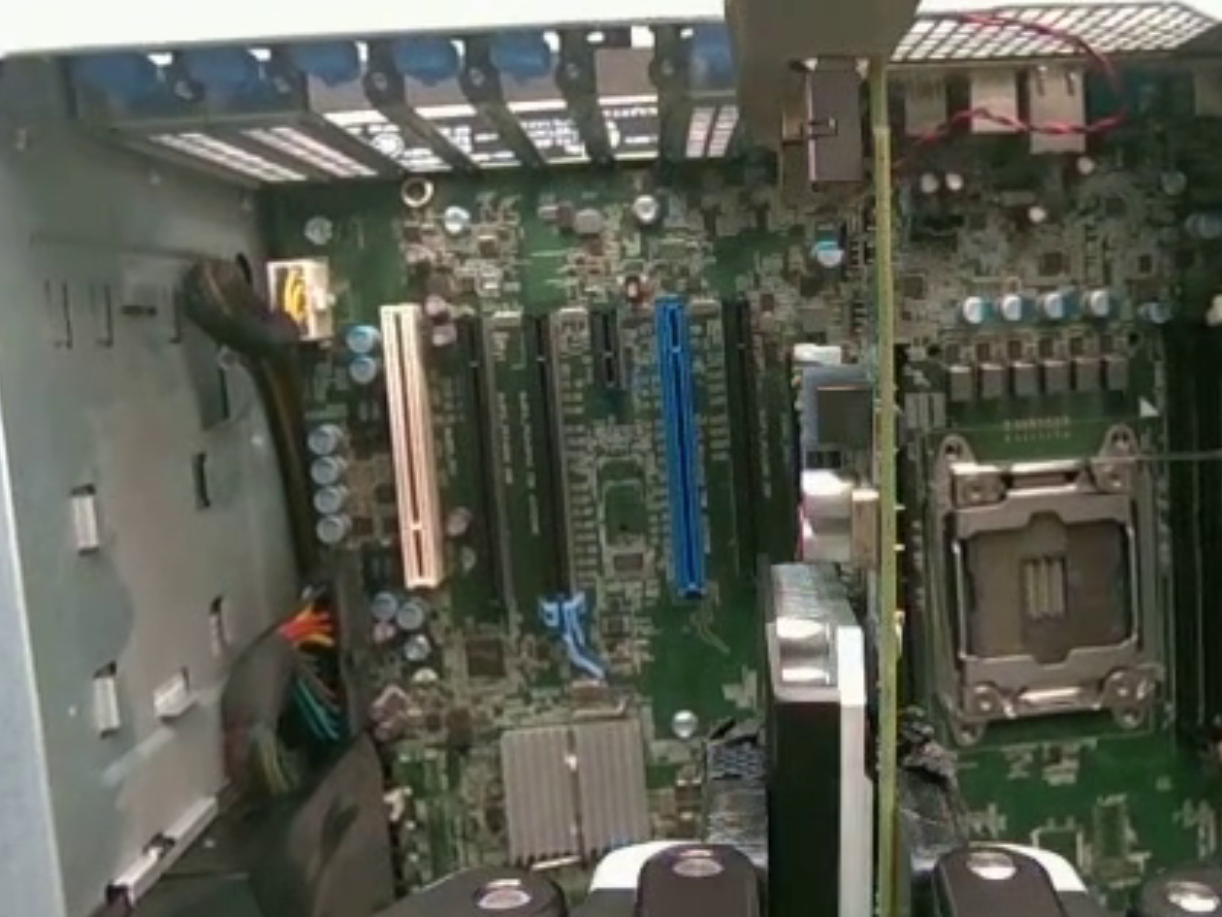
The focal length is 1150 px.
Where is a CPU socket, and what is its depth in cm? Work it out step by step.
Position in the image: (1045, 542)
Edge pixels: (1042, 461), (1053, 714)
Apparent span = sqrt((1053 - 1042)^2 + (714 - 461)^2) = 253 px
True span ≈ 8.4 cm
Depth = focal length * true span / apparent span = 1150 * 8.4 / 253 = 38.2 cm
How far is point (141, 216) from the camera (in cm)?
27.1
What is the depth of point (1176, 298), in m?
0.37
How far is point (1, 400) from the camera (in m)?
0.21
